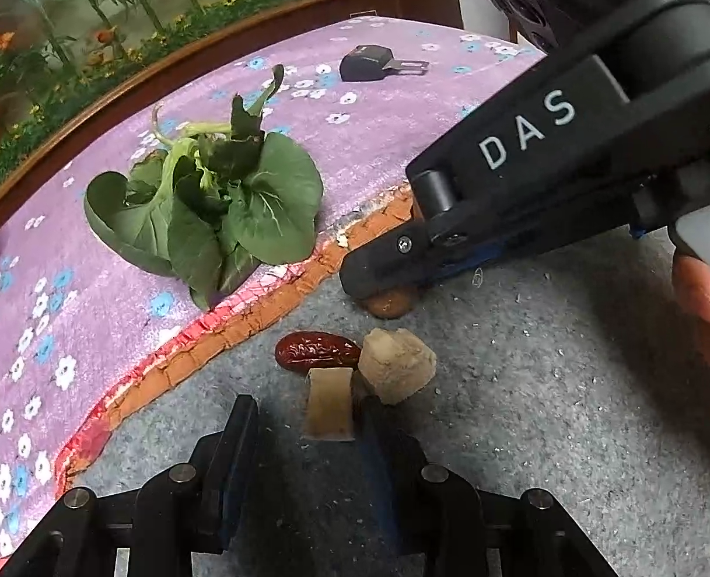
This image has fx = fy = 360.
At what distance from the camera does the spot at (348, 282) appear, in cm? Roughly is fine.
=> ~14 cm
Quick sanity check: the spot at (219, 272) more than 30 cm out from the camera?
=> no
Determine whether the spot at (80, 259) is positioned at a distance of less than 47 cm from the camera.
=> yes
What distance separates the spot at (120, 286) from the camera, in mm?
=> ~204 mm
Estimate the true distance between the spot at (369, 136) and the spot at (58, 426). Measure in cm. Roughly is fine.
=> ~29 cm
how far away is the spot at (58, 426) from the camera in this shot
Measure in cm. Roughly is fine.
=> ~15 cm
